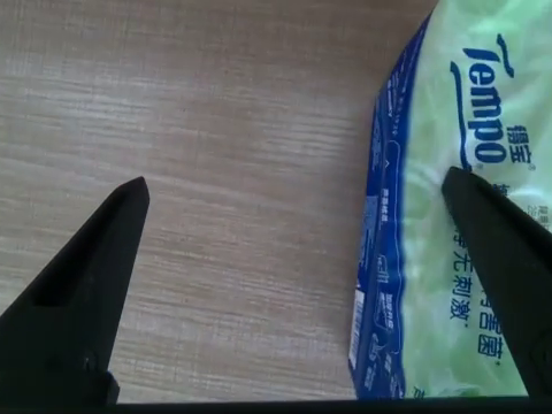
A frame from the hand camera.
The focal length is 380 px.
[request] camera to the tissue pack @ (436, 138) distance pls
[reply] 11.4 cm
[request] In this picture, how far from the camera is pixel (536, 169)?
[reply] 11.1 cm
